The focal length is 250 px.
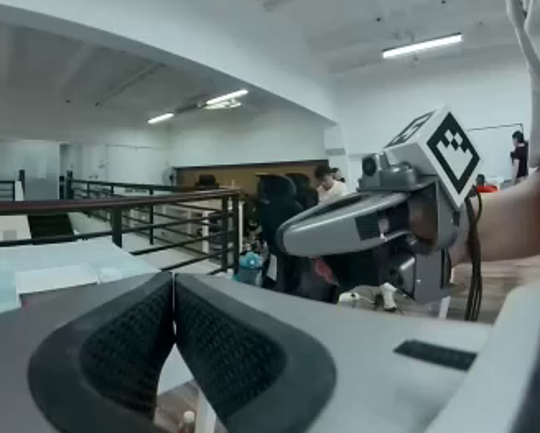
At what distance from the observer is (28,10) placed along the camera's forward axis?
0.627 metres

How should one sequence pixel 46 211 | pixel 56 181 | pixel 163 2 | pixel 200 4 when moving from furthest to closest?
pixel 56 181
pixel 200 4
pixel 163 2
pixel 46 211

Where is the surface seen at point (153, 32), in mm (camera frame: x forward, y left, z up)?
(1415, 802, 1411)

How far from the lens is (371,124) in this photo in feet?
16.204

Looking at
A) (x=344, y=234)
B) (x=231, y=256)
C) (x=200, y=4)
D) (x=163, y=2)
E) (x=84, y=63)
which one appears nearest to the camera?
(x=344, y=234)

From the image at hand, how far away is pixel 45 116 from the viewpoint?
161.76 inches

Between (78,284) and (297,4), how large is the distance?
4049 mm

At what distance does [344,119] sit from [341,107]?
253 mm

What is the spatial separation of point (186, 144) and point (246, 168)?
1786 millimetres

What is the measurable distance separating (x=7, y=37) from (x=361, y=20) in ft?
20.087

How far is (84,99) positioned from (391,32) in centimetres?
714.3

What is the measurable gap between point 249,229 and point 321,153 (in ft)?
8.242

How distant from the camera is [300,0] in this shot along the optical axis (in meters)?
2.815

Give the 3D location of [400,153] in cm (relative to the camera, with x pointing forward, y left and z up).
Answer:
(24.1, -12.7, 5.3)

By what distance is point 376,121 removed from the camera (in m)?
4.886

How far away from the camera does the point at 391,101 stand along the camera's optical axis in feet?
15.413

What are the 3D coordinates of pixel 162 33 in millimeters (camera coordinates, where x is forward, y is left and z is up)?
(1482, 760, 1435)

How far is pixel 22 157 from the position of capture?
4.009 m

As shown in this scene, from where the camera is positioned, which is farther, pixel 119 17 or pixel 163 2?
pixel 163 2

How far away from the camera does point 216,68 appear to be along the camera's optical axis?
80.41 inches

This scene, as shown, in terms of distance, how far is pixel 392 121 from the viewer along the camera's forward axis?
4762mm

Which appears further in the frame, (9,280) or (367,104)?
(367,104)

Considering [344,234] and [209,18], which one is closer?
[344,234]
